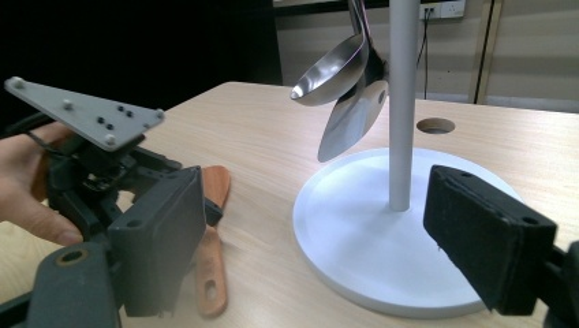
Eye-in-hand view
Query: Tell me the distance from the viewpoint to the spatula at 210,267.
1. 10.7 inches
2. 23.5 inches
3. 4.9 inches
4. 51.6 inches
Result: 1
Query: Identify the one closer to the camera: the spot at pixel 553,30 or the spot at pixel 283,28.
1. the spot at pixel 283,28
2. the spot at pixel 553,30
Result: 2
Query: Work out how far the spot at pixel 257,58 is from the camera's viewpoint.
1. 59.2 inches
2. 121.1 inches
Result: 1
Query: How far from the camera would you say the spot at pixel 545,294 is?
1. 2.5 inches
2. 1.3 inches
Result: 1
